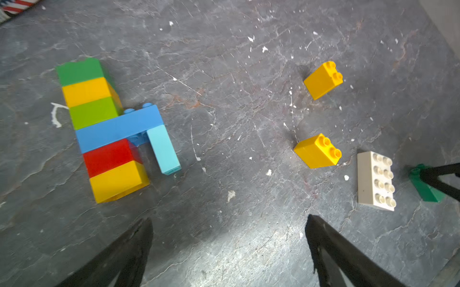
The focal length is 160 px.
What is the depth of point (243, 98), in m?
0.207
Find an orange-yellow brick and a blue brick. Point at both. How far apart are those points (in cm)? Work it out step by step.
Orange-yellow brick: pixel (315, 150), depth: about 17.6 cm
Blue brick: pixel (160, 141), depth: about 13.9 cm
Difference across the image: about 15.4 cm
Depth difference = 17.6 - 13.9 = 3.7 cm
Straight-line distance = sqrt(difference across the image^2 + depth difference^2) = sqrt(15.4^2 + 3.7^2) = 15.8 cm
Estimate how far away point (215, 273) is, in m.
0.150
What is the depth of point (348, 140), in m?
0.230
